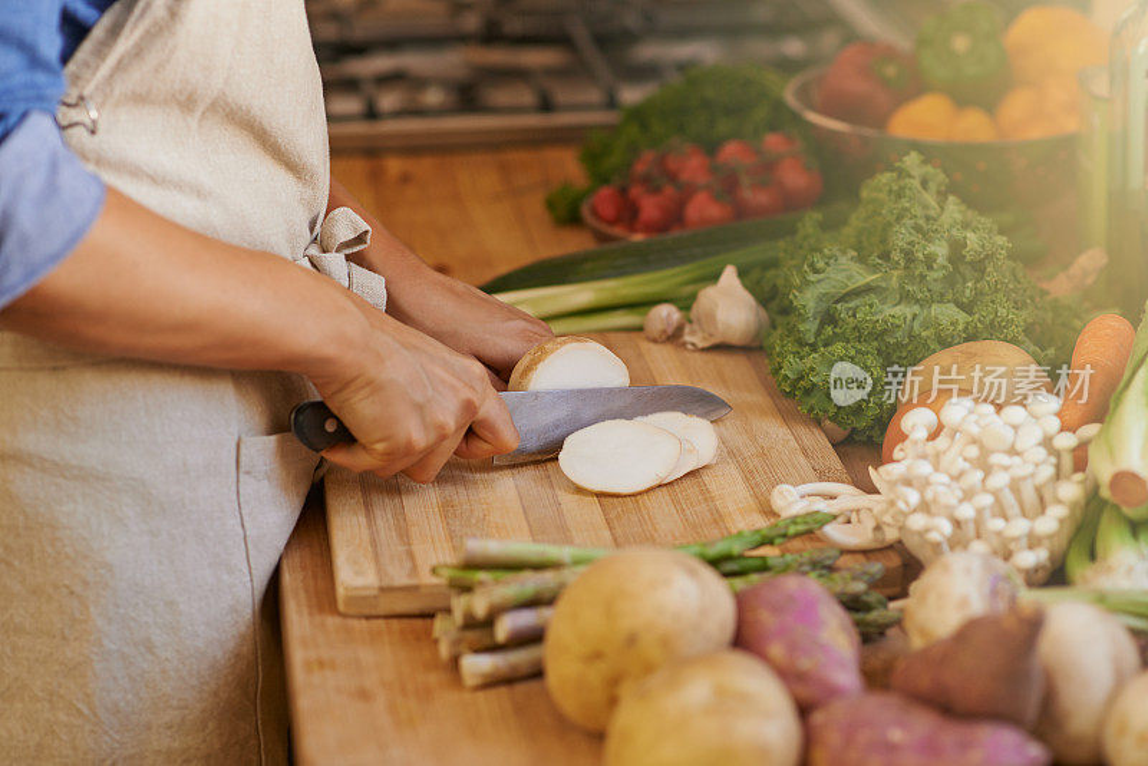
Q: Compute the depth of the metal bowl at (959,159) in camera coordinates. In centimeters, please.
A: It's roughly 156.8 centimeters from the lens.
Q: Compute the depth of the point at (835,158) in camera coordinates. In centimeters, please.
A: It's roughly 167.1 centimeters from the lens.
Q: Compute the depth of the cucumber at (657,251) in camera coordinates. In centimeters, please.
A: It's roughly 151.5 centimeters from the lens.
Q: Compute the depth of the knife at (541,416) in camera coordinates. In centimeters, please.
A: It's roughly 123.2 centimeters from the lens.
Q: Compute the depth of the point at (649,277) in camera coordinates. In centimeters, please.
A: It's roughly 146.9 centimeters from the lens.
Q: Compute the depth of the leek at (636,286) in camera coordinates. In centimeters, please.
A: It's roughly 146.3 centimeters from the lens.
